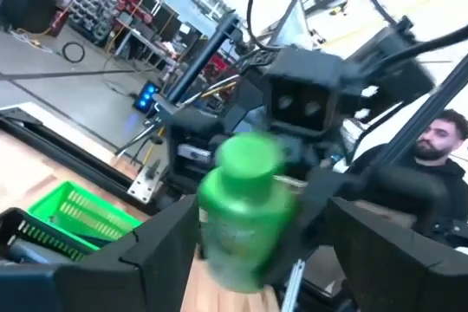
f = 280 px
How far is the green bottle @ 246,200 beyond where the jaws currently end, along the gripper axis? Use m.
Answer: 0.006 metres from the fingertips.
